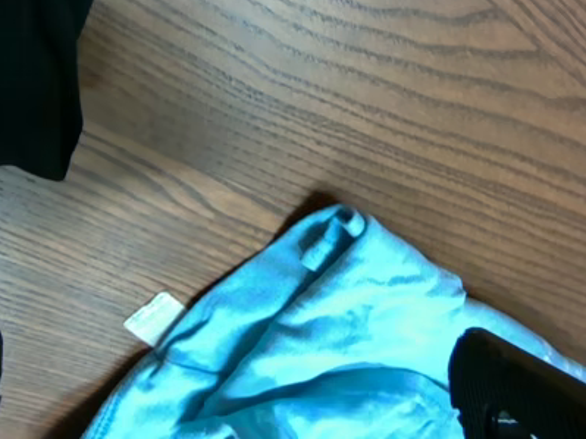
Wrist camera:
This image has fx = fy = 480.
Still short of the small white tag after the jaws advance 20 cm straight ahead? no
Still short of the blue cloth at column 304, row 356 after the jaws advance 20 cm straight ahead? no
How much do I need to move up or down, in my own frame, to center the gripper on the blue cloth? Move 10 cm down.
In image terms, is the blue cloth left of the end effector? no
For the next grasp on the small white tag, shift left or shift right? Easy: left.
